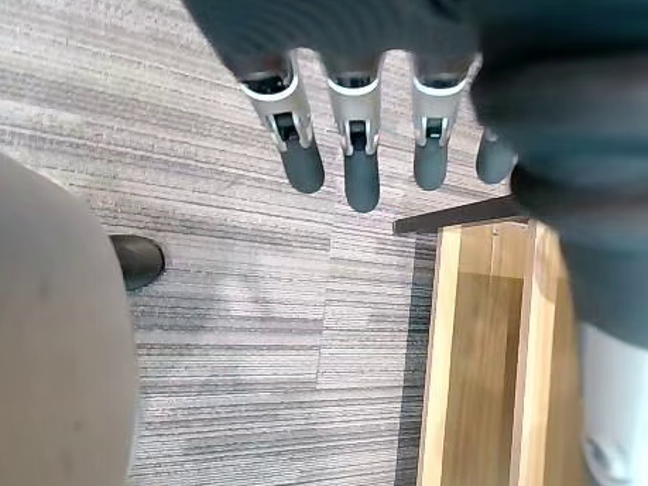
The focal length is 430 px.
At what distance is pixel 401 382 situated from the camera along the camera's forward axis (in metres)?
0.62

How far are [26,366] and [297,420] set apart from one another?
461 millimetres

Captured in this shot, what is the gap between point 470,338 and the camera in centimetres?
54.4

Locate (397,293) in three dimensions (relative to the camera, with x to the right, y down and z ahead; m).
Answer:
(0.111, 0.075, 0.626)

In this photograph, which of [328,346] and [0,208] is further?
[328,346]

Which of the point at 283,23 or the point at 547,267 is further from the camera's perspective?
the point at 547,267

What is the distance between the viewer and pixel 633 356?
0.188ft

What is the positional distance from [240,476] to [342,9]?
0.59 metres

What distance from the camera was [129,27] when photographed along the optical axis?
1.697 feet

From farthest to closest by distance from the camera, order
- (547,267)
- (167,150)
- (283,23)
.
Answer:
(167,150) > (547,267) > (283,23)

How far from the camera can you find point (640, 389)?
0.190 feet

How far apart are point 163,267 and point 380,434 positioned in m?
0.38

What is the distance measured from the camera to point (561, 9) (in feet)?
0.15

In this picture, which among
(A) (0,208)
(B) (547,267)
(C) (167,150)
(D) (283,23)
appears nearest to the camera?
(D) (283,23)

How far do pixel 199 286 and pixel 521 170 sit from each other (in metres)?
0.51

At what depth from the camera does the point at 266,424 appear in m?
0.56

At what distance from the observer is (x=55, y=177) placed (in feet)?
1.61

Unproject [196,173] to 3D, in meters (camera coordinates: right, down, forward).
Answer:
(-0.148, -0.083, 0.537)

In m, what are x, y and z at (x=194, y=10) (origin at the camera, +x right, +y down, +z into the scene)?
(-0.023, -0.042, 0.083)

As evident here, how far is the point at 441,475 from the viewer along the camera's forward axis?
52.9cm

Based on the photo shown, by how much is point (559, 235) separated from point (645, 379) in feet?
0.08

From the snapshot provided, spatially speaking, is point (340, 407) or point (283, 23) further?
point (340, 407)

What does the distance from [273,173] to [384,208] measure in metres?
0.17
